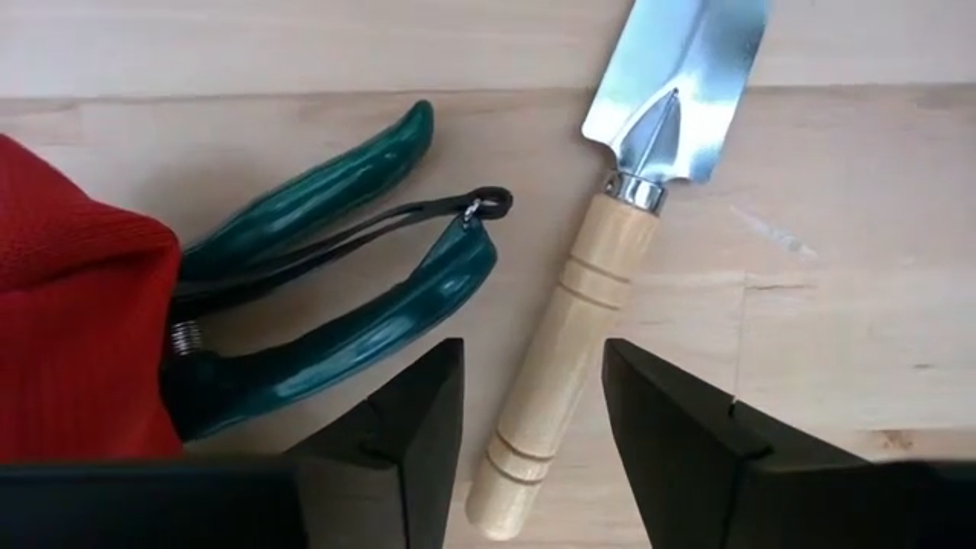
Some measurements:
the metal trowel at (670, 84) left-right relation to gripper	Right.
the dark-green-handled pruners at (363, 333) left-right relation to gripper	Left.
fingertip plane to the metal trowel at (670, 84)	0.029 m.
